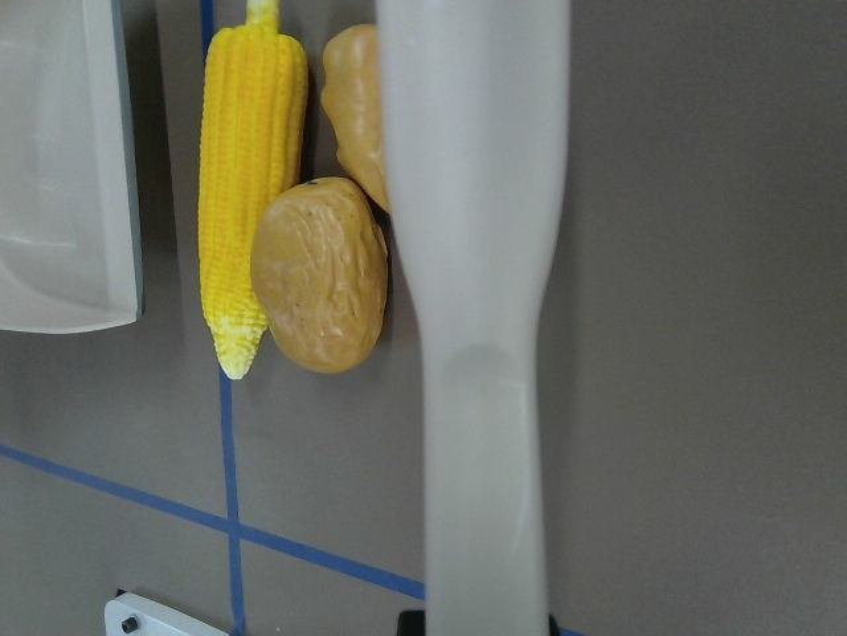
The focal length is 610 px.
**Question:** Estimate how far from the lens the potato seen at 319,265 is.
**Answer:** Roughly 10.7 inches.

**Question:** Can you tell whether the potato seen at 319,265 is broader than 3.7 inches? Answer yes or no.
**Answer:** No.

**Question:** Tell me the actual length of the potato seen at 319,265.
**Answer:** Roughly 3.6 inches.

